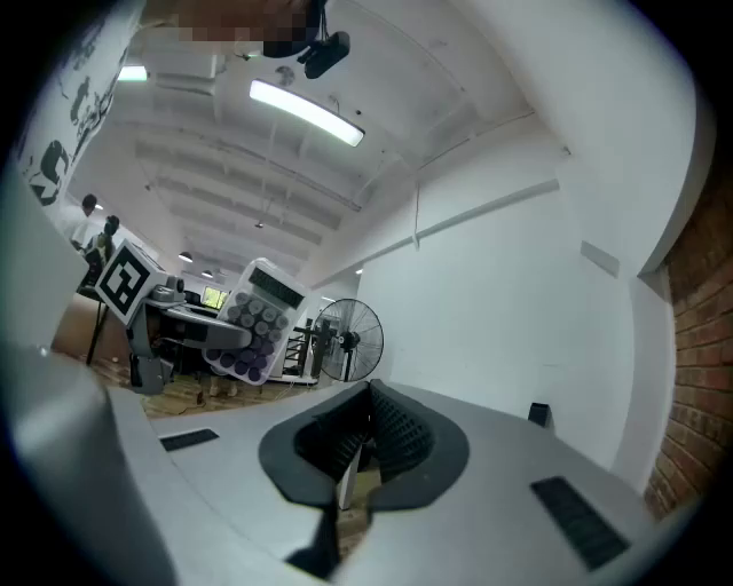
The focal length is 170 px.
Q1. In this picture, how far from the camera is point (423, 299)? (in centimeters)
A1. ~147.7 cm

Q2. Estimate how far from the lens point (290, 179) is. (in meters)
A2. ~2.812 m

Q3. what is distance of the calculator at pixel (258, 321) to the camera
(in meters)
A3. ~0.199 m

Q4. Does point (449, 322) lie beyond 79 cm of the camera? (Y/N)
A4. Y

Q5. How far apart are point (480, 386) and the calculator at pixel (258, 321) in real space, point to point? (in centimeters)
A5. ~119.0 cm

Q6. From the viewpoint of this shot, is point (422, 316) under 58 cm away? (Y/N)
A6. N

